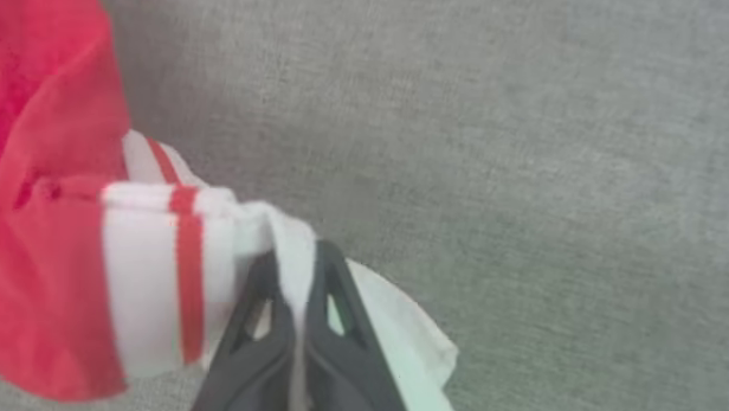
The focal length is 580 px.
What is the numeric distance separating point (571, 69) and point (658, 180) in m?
0.041

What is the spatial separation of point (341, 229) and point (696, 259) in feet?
0.327

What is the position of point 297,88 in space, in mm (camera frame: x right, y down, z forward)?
(-21, -37, 181)

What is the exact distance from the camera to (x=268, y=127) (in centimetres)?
18.0

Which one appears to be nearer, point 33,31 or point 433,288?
point 33,31

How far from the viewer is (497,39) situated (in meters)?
0.186

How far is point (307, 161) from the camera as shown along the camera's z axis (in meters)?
0.179

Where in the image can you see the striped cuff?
(173, 280)

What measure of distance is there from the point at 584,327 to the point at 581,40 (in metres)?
0.086

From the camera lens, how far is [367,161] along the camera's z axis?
0.179m

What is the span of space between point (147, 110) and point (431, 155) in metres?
0.090

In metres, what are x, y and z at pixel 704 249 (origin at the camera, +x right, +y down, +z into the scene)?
(0.095, 0.012, 0.179)

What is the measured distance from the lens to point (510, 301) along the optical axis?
175mm

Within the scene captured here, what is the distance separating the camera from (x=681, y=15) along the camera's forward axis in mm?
191

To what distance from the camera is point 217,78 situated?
181 millimetres

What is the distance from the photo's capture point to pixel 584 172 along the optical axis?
0.592 feet

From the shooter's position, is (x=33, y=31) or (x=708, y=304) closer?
(x=33, y=31)
